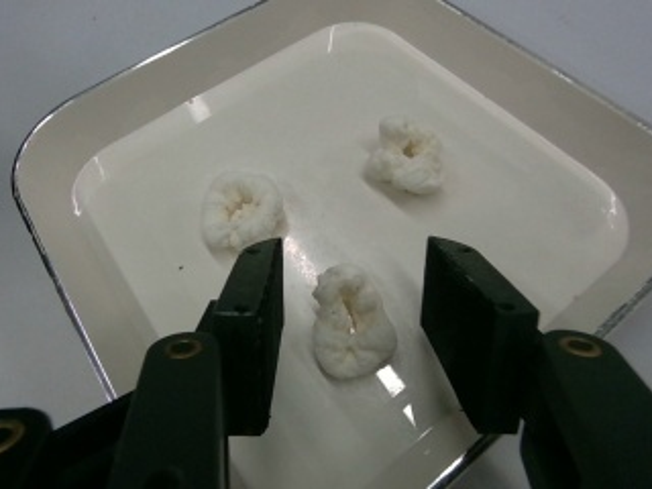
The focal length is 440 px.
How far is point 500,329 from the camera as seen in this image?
0.067m

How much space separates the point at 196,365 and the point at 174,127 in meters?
0.116

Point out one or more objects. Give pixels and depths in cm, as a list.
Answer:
- shallow white tray [47,151]: 13.7 cm

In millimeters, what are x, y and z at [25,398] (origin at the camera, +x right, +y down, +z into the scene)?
(-78, 40, 113)

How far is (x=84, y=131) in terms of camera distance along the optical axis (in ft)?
0.475

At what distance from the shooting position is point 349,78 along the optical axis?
163 millimetres

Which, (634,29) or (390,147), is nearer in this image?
(390,147)

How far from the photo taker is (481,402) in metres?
0.072

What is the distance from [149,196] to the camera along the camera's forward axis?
14.1cm

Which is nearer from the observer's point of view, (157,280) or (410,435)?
(410,435)

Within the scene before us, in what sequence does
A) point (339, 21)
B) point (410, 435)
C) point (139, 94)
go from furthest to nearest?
1. point (339, 21)
2. point (139, 94)
3. point (410, 435)

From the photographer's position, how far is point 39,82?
17.6cm

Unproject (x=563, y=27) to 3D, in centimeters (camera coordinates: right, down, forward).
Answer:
(9.2, -8.5, 17.3)

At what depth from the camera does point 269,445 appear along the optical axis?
10.2cm

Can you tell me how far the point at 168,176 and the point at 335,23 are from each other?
9.2 centimetres

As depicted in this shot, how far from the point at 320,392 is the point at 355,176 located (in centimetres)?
6.6

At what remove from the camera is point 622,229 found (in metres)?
0.124
